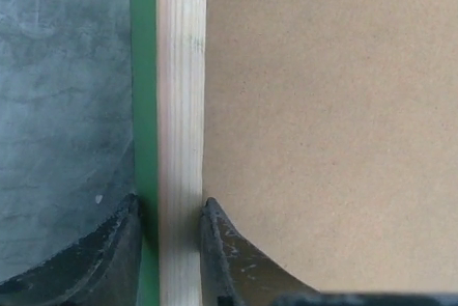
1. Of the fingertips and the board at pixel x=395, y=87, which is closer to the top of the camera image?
the board at pixel x=395, y=87
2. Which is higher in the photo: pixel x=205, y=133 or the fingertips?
pixel x=205, y=133
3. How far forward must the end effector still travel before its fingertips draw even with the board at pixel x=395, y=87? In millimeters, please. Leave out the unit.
58
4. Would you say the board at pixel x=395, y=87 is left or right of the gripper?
right
